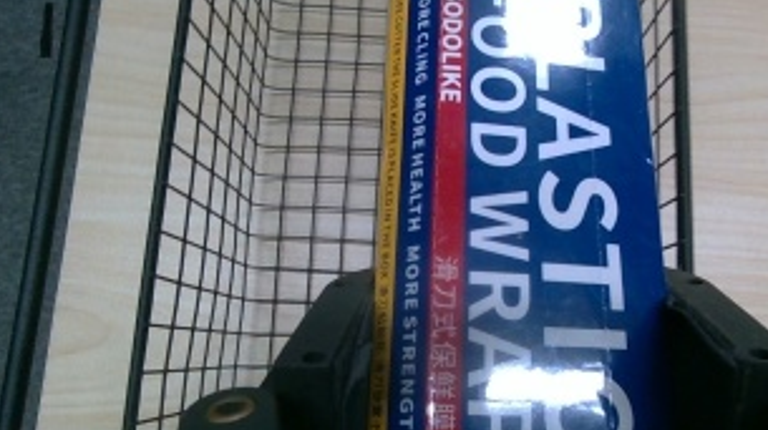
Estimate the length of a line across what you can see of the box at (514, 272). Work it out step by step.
True size ≈ 4.6 cm
Opposite edges: (376, 272), (660, 272)
Size in pixels = 660 - 376 = 284 px
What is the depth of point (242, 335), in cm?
21.8
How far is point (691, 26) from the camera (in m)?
0.25
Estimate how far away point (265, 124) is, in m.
0.23
